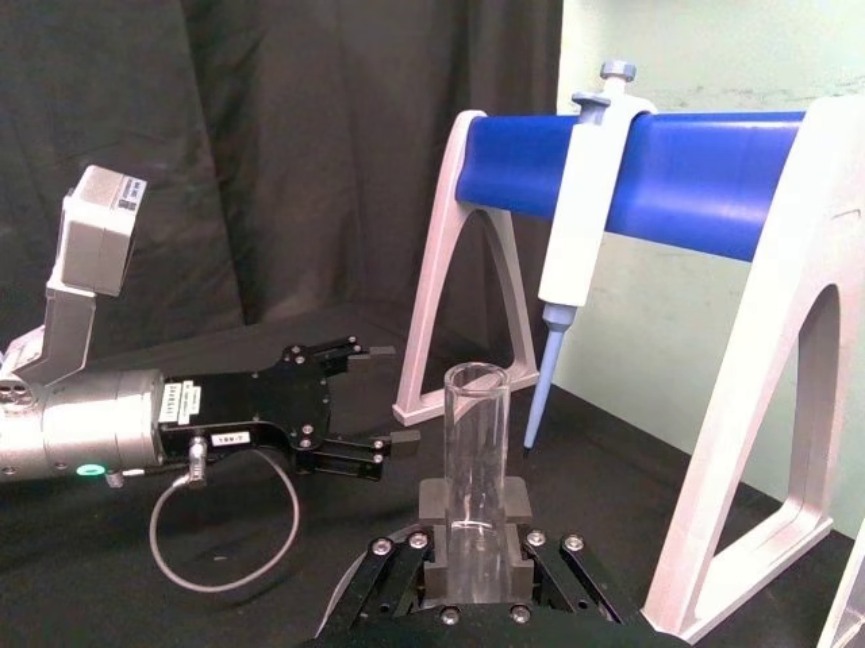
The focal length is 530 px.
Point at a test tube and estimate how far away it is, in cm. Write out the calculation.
Position in the image: (466, 586)
Edge pixels: (446, 482), (503, 482)
Size in pixels = 503 − 446 = 57 px
Physical size ≈ 1.5 cm
Depth = focal length × physical size / size in pixels = 530 × 1.5 / 57 = 13.9 cm
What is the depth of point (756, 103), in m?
0.598
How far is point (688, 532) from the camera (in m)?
0.269
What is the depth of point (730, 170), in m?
0.257
